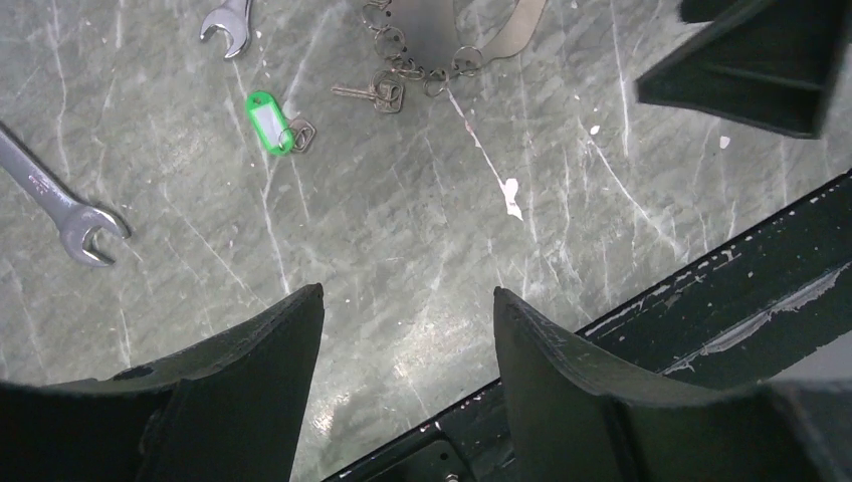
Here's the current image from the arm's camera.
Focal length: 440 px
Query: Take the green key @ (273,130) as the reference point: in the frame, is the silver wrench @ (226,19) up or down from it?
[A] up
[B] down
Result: [A]
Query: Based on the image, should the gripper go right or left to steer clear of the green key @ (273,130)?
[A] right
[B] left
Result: [A]
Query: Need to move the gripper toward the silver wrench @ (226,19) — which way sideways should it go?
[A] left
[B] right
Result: [A]
